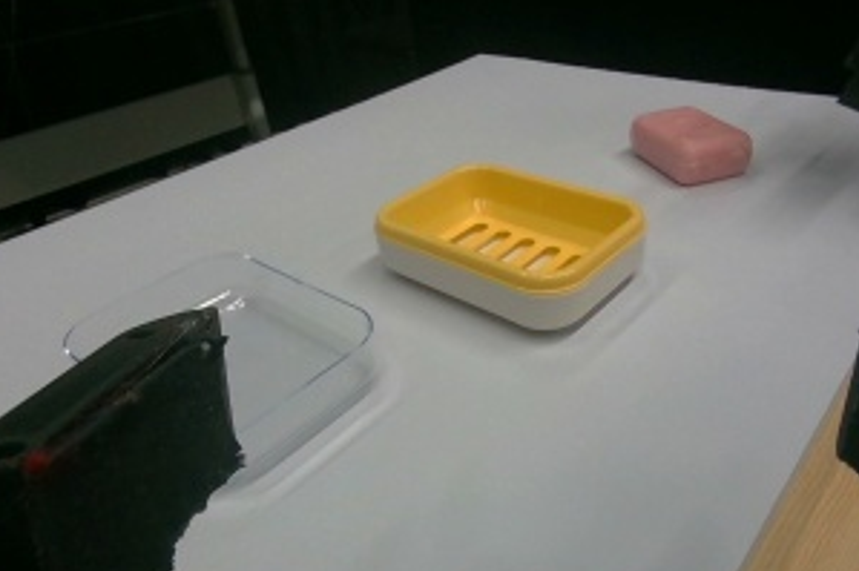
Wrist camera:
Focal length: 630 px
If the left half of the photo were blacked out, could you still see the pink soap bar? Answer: Yes.
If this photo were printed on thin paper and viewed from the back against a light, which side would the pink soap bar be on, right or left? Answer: Left.
